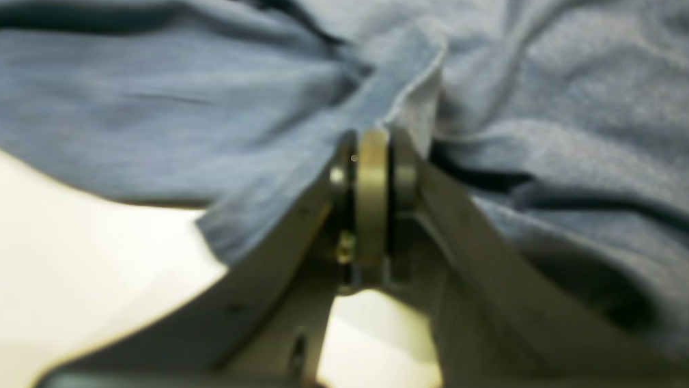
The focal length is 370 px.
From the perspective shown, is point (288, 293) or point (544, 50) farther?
point (544, 50)

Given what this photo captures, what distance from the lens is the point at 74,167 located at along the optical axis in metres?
0.220

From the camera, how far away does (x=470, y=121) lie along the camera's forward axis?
0.181 m

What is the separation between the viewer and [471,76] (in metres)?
0.186

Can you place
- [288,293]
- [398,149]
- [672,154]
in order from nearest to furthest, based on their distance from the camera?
[288,293]
[398,149]
[672,154]

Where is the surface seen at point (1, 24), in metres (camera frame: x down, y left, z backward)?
(-0.103, 0.207, -0.240)

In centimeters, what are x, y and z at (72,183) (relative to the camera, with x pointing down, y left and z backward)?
(-0.6, 14.7, -21.8)

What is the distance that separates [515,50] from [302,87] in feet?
0.382

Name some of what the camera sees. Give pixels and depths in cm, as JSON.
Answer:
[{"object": "t-shirt", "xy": [592, 104], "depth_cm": 18.8}]

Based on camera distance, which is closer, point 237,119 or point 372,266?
point 372,266

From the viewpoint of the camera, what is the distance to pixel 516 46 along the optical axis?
191 millimetres

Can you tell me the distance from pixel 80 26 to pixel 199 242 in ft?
0.504

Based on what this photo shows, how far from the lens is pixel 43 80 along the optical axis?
0.232 metres

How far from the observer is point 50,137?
225mm

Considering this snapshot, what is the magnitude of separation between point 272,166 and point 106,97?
0.112 meters

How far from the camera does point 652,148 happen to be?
0.181 meters

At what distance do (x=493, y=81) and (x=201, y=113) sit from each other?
6.35 inches

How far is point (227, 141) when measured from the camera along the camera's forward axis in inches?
8.47
